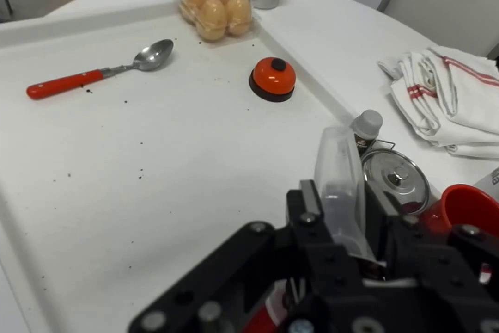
How far is the white tray from me, looking through this camera? Use centimetres. Answer: Looks like 34 centimetres.
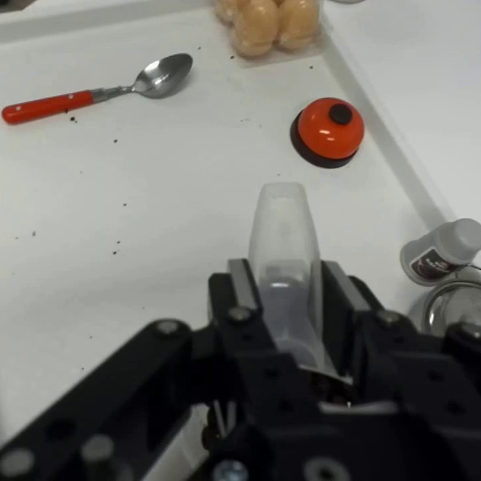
How far is the orange bell from me, looking through this camera? Use centimetres. Answer: Looks like 46 centimetres.
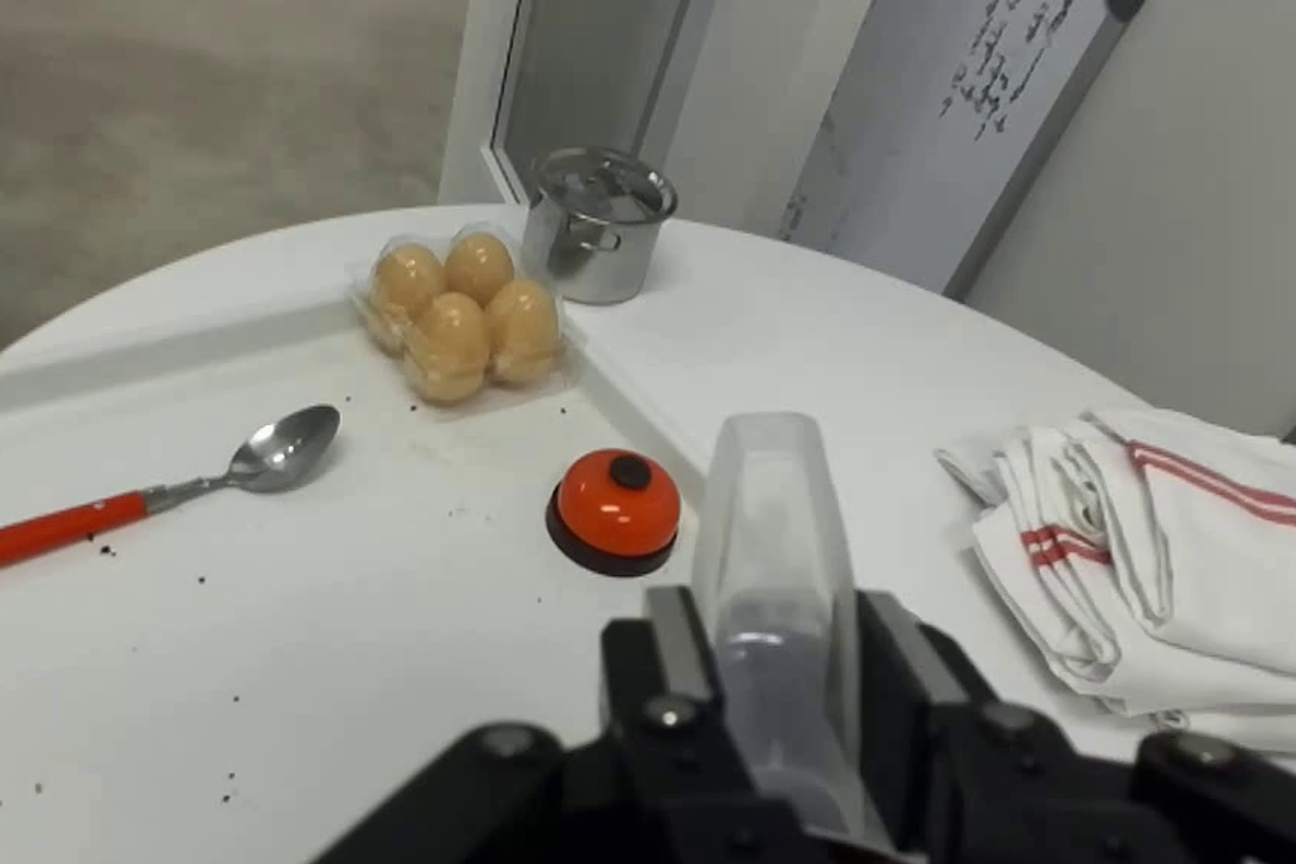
How far is the spoon from me, looking through this camera? Use centimetres. Answer: Looks like 56 centimetres.
